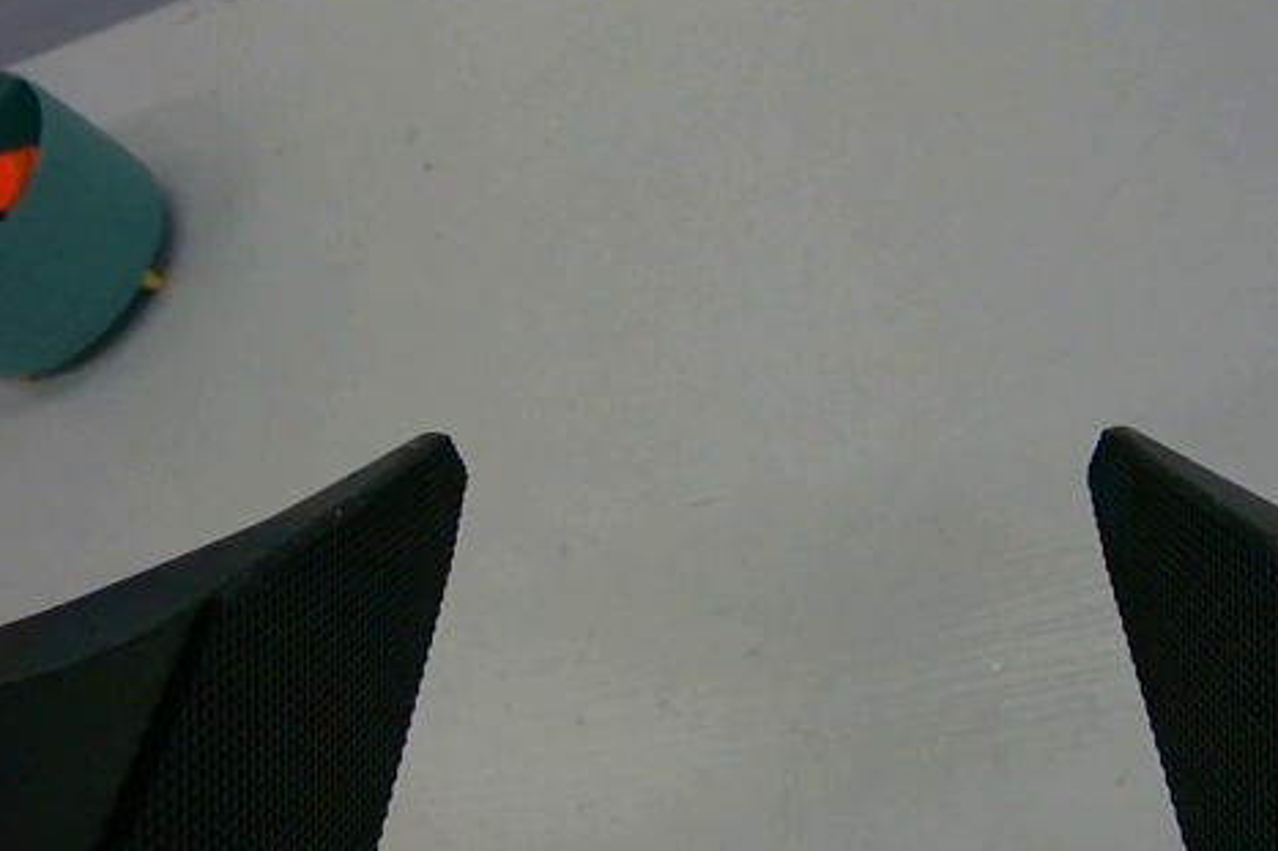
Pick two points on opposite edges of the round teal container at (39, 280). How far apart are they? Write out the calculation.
True size ~ 15.2 cm
Edges: (27, 80), (27, 373)
Size in the image = 373 - 80 = 293 px
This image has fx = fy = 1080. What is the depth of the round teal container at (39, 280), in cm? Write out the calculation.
Depth = focal length * true size / size in the image = 1080 * 15.2 / 293 = 56.0 cm
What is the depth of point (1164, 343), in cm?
40.3
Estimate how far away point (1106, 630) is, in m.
0.365
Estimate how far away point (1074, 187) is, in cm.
44.4
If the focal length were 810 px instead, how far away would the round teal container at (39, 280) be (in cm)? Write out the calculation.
Depth = focal length * true size / size in the image = 810 * 15.2 / 293 = 42.0 cm
